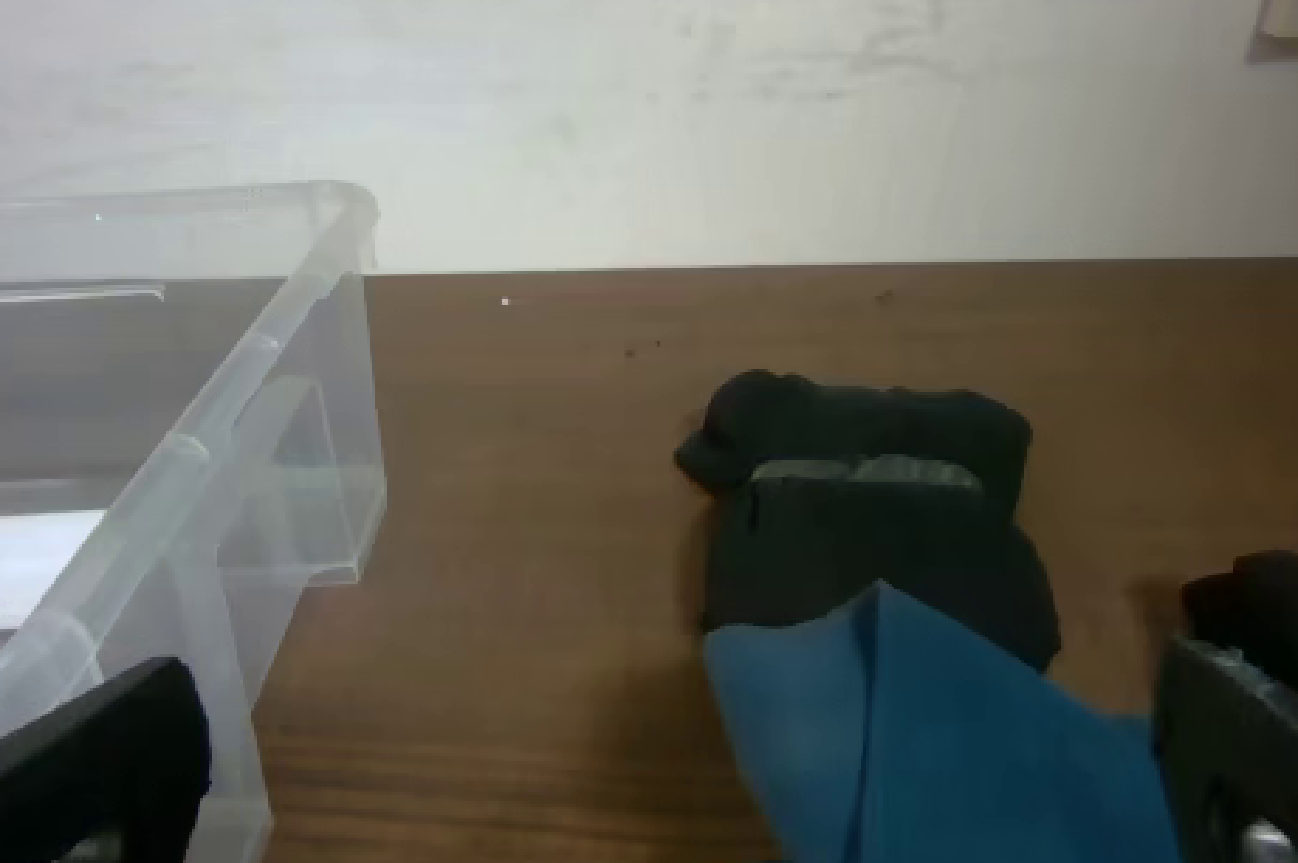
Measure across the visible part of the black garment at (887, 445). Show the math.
True span ≈ 13.6 cm
Edges: (704, 428), (1024, 459)
Span in pixels = √((1024 - 704)² + (459 - 428)²) = 321 px
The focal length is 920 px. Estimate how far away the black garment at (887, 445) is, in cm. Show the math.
Depth = focal length · true span / span in pixels = 920 · 13.6 / 321 = 39.0 cm
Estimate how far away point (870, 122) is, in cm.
56.9
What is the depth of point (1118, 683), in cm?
30.8
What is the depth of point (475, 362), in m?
0.522
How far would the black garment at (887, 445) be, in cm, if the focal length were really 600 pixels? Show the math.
Depth = focal length · true span / span in pixels = 600 · 13.6 / 321 = 25.4 cm
